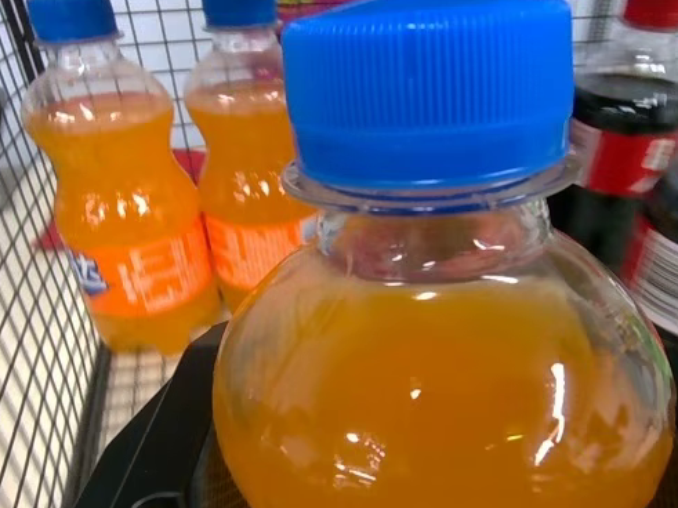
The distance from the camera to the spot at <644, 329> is seven centimetres.
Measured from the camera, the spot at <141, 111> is twenty-five centimetres away.
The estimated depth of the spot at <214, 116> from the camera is twenty-five centimetres.
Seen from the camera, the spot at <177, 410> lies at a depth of seven centimetres.
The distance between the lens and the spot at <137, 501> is six centimetres.
